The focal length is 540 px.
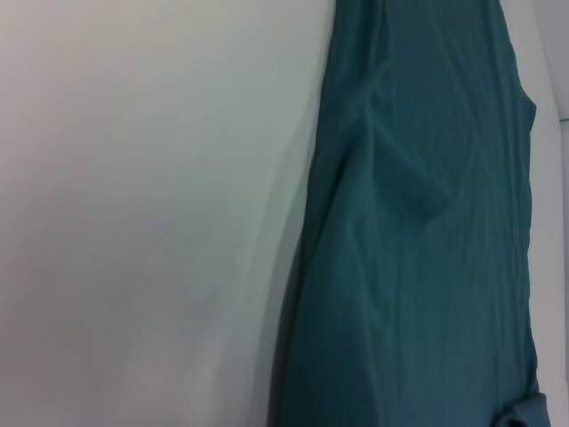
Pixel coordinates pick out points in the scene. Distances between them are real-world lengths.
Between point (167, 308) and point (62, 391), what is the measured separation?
0.038m

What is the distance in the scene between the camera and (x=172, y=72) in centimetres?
16.9

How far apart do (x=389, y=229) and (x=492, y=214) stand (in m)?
0.268

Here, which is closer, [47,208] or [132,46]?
[47,208]

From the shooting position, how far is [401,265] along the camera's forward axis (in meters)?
0.307

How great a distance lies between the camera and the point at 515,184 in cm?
65.0

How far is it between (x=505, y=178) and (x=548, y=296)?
0.293 m

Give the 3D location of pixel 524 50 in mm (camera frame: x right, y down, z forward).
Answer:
(376, -255, 834)

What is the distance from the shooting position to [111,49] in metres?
0.149

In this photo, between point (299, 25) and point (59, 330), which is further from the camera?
point (299, 25)

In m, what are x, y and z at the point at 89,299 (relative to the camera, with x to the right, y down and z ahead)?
(-0.047, 0.020, 0.134)

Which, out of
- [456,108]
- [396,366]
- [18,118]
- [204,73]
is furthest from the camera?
[456,108]

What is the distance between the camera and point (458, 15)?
0.492m

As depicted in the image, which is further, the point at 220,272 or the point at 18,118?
the point at 220,272

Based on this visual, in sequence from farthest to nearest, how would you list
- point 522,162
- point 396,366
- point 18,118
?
point 522,162, point 396,366, point 18,118

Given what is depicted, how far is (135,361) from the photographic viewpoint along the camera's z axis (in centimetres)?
14.5

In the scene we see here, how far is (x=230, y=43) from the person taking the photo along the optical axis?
19.7 centimetres

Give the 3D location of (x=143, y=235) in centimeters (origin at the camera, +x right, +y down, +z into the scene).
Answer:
(-3.8, 0.5, 15.2)

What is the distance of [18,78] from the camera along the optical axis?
0.409 ft

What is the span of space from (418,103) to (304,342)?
8.78 inches

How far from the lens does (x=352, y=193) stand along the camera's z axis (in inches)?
9.08

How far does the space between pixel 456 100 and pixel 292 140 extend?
0.278 metres

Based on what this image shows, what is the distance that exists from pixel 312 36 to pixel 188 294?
0.480 feet
